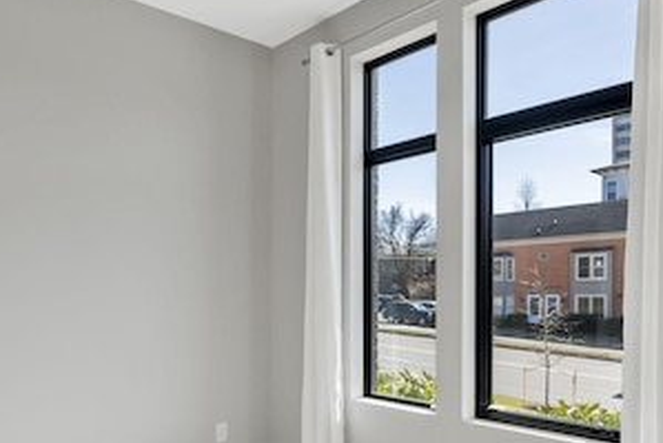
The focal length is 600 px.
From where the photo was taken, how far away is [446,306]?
324 centimetres

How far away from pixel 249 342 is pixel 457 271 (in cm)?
153

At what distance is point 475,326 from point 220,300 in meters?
1.58

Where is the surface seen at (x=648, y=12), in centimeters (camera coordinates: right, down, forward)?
(113, -75, 266)

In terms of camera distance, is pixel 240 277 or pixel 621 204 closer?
pixel 621 204

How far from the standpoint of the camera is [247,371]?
3.98 m

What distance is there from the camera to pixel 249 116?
4.23 meters

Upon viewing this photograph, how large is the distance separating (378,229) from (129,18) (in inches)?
76.7

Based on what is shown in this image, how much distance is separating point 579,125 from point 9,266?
280 centimetres

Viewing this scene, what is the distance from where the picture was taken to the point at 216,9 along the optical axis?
3819 mm

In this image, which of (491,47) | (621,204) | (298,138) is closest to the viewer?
(621,204)

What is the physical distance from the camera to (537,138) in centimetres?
321

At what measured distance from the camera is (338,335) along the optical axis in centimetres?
364

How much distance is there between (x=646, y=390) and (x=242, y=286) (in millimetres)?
2351

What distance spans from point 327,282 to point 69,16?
2.09 meters

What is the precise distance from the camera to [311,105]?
389cm

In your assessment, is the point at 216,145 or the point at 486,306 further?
the point at 216,145

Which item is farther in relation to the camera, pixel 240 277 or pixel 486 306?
pixel 240 277

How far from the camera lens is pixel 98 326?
320 cm

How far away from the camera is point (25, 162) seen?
2989mm

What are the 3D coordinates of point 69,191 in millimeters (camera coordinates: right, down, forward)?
(-1443, -168, 3160)

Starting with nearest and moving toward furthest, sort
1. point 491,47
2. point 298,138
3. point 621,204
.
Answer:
point 621,204 → point 491,47 → point 298,138

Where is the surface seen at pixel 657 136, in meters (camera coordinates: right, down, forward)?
(1.16, -0.29, 2.57)
